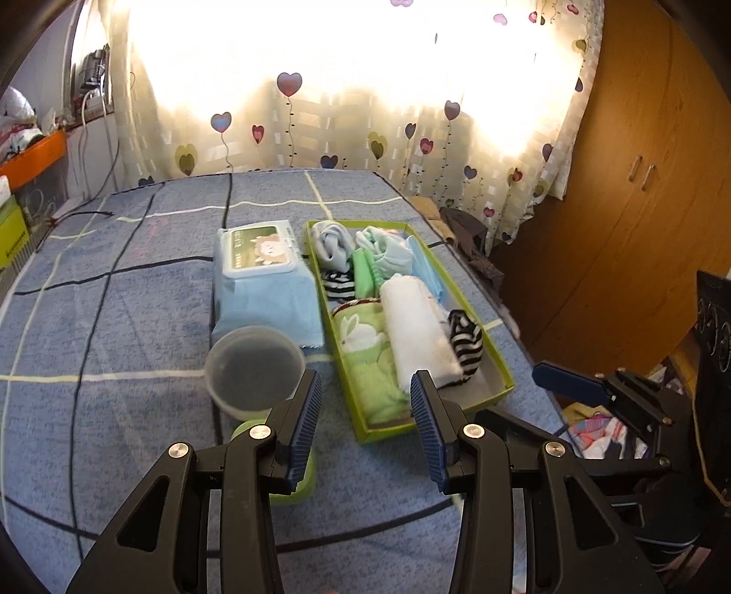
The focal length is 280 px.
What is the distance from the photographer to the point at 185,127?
16.28 inches

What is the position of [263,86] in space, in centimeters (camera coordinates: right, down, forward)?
(-22.6, -50.0, 46.3)

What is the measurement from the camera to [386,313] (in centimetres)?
23.4

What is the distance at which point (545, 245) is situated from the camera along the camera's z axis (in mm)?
836

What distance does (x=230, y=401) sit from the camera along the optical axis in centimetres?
15.4

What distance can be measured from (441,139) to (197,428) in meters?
0.872

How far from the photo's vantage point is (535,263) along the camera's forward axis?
889mm

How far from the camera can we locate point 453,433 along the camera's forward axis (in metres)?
0.075

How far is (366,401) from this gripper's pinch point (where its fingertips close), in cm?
8.1

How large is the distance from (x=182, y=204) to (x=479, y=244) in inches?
35.99

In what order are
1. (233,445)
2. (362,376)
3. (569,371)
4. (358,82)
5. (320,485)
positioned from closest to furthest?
(233,445) → (569,371) → (320,485) → (362,376) → (358,82)

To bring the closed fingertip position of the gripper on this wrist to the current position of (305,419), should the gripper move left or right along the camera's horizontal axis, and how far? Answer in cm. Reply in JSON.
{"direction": "left", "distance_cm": 1.9}

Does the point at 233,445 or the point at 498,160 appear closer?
the point at 233,445

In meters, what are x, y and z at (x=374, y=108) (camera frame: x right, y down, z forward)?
(0.029, -0.493, 0.572)

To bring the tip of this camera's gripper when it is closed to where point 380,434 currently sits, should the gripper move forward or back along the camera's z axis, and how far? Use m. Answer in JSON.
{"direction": "forward", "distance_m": 0.061}

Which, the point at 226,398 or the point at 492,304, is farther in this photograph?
the point at 492,304

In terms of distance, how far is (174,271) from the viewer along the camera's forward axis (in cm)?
28.6

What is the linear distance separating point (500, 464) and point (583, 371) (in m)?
1.026

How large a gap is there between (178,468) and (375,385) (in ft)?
0.543

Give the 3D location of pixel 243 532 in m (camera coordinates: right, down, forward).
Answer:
(-0.025, 0.048, 0.041)

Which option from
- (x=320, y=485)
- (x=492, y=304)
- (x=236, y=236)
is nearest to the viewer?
(x=320, y=485)

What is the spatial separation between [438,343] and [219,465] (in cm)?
17.6

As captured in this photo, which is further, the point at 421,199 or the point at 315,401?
the point at 421,199

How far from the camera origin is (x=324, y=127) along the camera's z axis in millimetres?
559

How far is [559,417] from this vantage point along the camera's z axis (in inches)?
9.51

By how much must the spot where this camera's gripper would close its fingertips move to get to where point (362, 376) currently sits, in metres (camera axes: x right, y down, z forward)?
(0.000, 0.020, 0.088)

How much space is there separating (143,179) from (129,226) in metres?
0.194
